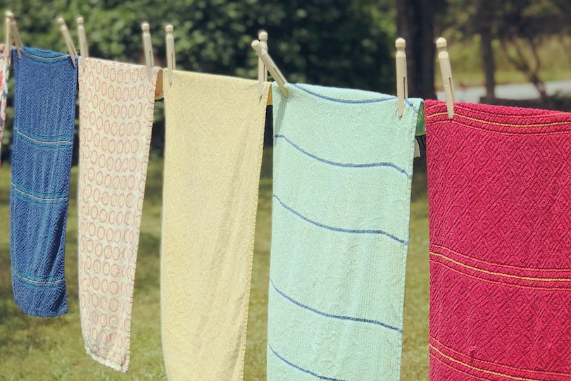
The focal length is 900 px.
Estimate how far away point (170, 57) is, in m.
2.53
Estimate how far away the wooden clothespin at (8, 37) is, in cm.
313.7
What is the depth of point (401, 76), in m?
2.02
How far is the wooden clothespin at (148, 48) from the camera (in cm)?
255.7
